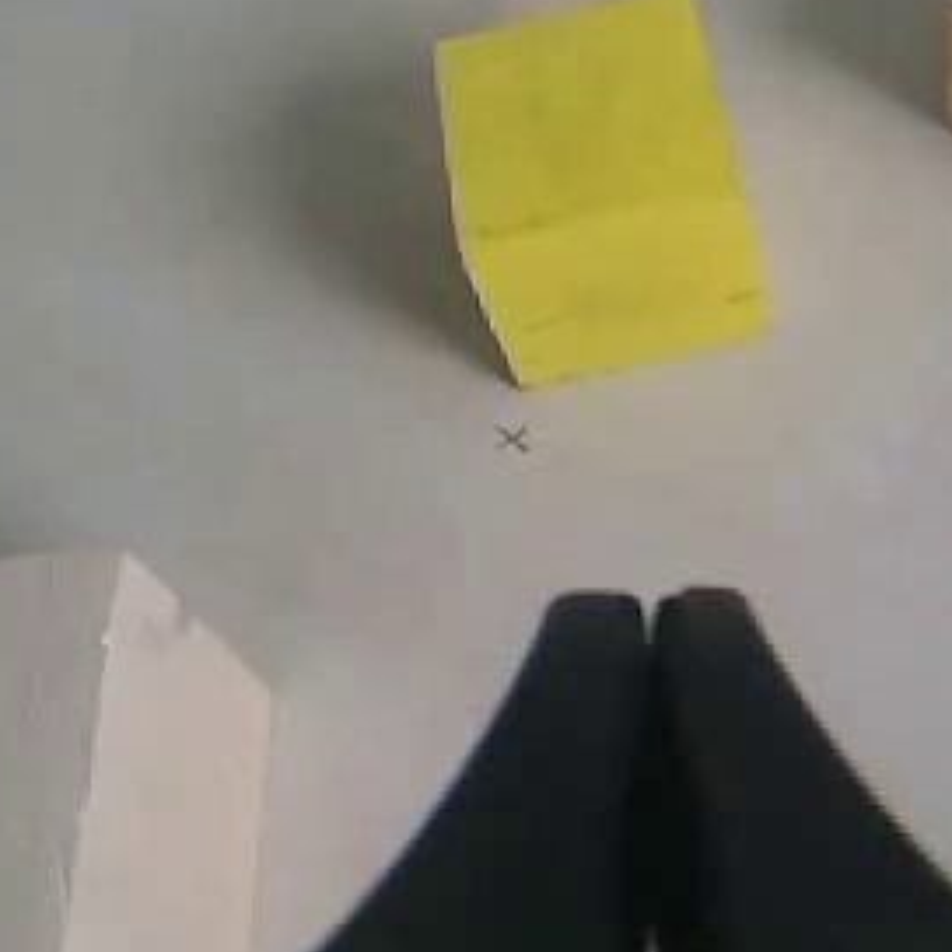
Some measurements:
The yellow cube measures 6 cm across.
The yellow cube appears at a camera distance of 36 cm.
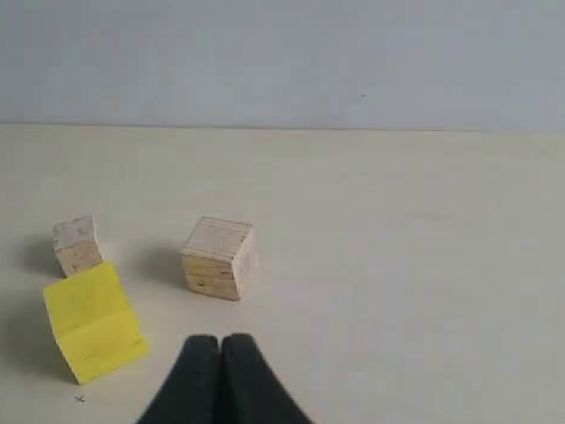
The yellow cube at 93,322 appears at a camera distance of 44 cm.
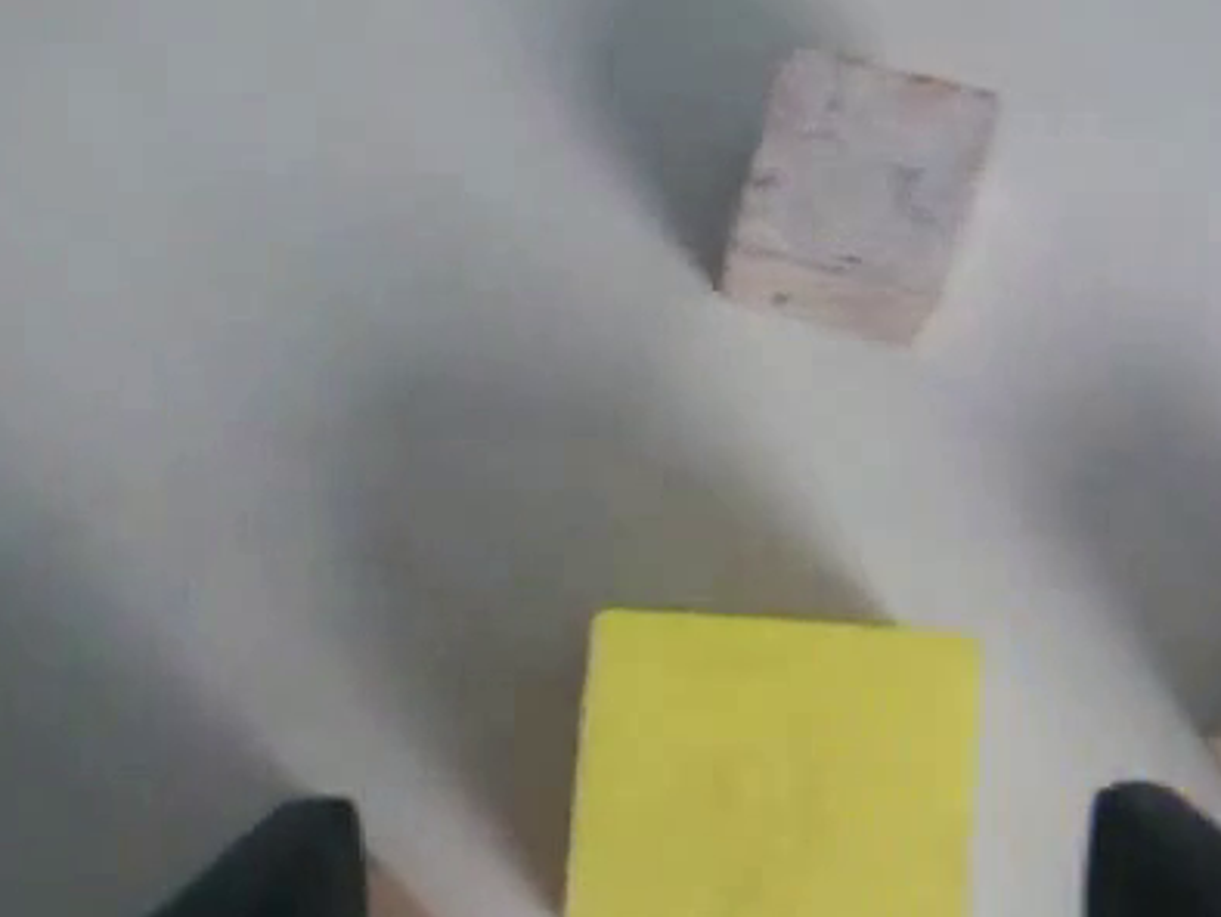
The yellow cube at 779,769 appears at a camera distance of 23 cm.
